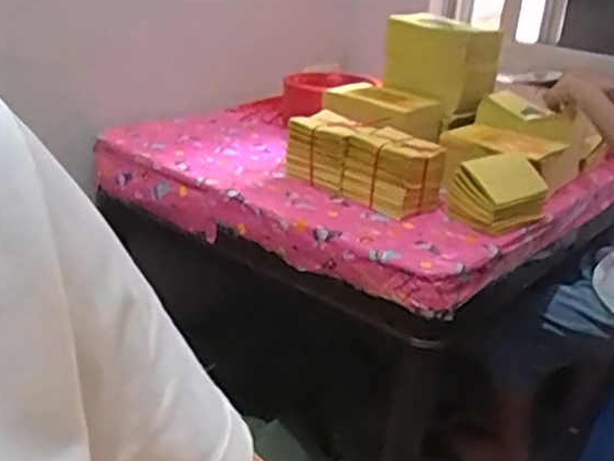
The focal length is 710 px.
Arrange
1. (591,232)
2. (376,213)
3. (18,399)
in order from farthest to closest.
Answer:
(591,232) > (376,213) > (18,399)

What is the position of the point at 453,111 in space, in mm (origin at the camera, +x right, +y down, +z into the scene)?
(355, -289, 1724)

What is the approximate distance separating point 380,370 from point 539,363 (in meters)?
0.477

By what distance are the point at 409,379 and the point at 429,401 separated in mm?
67

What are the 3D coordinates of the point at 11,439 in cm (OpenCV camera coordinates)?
(-7.4, 5.3, 18.0)

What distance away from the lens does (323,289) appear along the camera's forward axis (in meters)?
1.391

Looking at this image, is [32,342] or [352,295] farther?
[352,295]

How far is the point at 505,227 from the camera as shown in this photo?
139.3cm

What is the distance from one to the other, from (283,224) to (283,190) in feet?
0.455

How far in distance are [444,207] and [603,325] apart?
47.6 cm

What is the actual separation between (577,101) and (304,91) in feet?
2.215

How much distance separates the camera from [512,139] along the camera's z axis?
5.360 feet

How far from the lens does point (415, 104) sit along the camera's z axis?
1621 millimetres

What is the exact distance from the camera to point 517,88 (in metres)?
2.082

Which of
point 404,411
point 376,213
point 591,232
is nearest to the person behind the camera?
point 376,213

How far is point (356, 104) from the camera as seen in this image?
5.477ft

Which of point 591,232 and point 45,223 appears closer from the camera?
point 45,223

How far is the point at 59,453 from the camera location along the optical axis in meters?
0.192

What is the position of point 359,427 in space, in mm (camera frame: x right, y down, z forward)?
(125, 468, 1681)

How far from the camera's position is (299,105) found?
6.158ft

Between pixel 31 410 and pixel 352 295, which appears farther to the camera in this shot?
pixel 352 295

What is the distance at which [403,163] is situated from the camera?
4.578 feet

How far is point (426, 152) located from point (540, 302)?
53.5 centimetres
